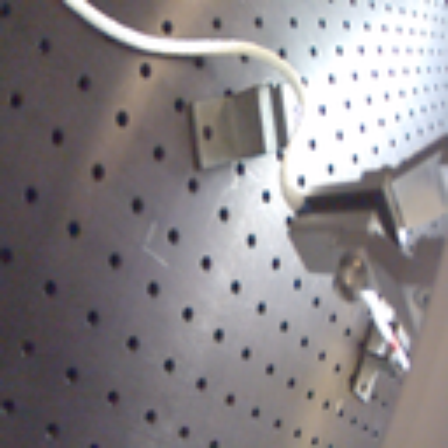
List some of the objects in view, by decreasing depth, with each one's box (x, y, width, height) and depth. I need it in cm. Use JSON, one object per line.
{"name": "metal bracket", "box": [354, 322, 34, 80], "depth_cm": 30.3}
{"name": "metal bracket", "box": [189, 84, 105, 84], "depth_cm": 19.7}
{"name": "white cable", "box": [63, 0, 241, 116], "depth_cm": 18.3}

